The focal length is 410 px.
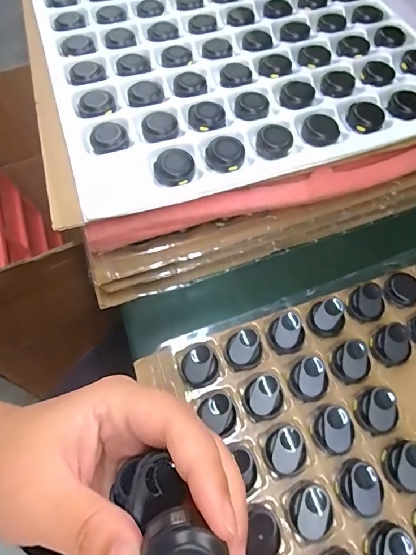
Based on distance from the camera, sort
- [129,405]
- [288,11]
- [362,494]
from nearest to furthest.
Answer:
[129,405]
[362,494]
[288,11]

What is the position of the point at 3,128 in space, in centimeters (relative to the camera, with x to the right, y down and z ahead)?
(-39.8, -29.0, 79.5)

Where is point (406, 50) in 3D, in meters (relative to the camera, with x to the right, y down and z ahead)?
(0.188, -0.215, 0.365)

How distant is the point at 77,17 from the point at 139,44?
73 millimetres

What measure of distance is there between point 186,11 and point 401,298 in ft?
1.135

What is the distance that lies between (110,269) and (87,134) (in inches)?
4.23

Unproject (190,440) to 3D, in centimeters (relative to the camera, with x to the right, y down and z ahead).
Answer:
(-0.6, 6.0, 16.2)

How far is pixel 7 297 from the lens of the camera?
56.1 centimetres

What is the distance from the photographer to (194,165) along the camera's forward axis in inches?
12.23

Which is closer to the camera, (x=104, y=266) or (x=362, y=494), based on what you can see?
(x=362, y=494)

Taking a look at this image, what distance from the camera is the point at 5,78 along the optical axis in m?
0.692

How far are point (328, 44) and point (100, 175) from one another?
25.4cm

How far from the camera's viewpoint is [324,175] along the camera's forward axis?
0.328m

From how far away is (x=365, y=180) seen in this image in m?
0.338

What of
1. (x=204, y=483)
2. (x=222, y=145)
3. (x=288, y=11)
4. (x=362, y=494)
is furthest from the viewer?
(x=288, y=11)

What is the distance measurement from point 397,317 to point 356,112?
6.75 inches

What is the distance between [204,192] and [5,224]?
60.9cm

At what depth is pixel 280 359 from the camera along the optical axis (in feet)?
1.063

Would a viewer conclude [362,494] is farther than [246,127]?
No

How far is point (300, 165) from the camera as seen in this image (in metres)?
0.312

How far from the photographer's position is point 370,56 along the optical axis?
0.364m

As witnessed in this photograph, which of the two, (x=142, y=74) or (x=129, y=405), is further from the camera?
(x=142, y=74)

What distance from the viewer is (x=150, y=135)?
1.053 feet
